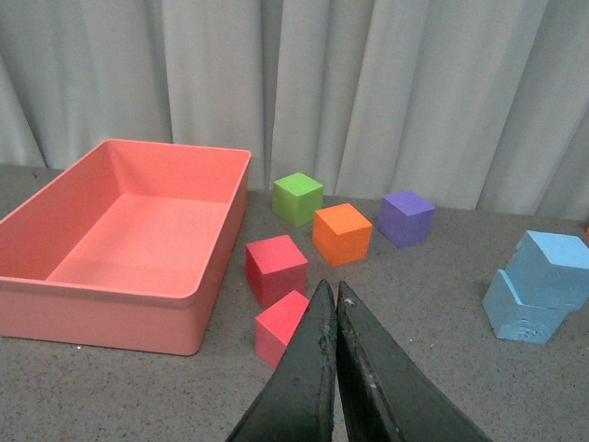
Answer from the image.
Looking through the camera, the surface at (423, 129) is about 62.1 centimetres away.
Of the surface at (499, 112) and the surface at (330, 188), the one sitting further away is the surface at (330, 188).
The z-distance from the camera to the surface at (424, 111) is 60.6 centimetres.
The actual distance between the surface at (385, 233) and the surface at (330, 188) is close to 15.2 centimetres.
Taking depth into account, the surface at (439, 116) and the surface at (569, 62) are 19.4 centimetres apart.
